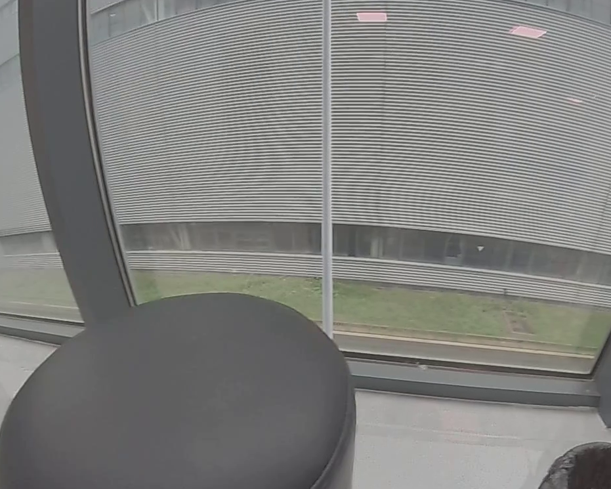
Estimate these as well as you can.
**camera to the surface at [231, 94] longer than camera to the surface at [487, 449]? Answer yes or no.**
Yes.

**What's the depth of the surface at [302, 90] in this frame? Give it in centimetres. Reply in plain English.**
About 72.6 cm.

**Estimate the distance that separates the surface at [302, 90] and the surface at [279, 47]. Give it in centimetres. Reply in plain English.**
10.8 cm

